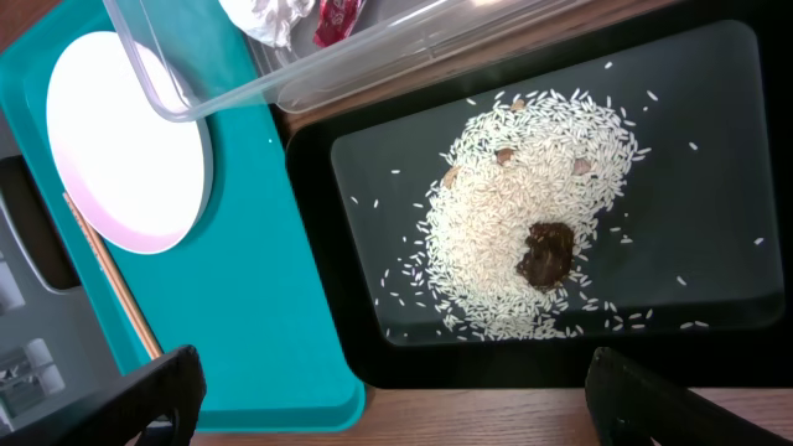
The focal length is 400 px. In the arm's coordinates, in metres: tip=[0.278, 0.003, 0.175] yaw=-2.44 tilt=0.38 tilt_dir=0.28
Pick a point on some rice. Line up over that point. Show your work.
Rice: pixel (496, 223)
Going straight down, the gripper lands at: (491, 203)
Gap right in the picture ≈ 0.005 m
Gap up in the picture ≈ -0.013 m
Picture right, in the arm's axes = (cos(yaw), sin(yaw)) = (cos(-2.44), sin(-2.44)) = (-0.764, -0.645)
Picture up, in the arm's axes = (-sin(yaw), cos(yaw)) = (0.645, -0.764)
Move = gap right * picture right + gap up * picture up = 0.005 * (-0.764, -0.645) + (-0.013) * (0.645, -0.764) = (-0.012, 0.007) m
New position = tip + move = (0.278, 0.003) + (-0.012, 0.007) = (0.266, 0.010) m
Distance to move = sqrt((-0.012)^2 + 0.007^2) = 0.014 m
Lined up before the move (within 0.02 m)? 0.014 < 0.02, so yes
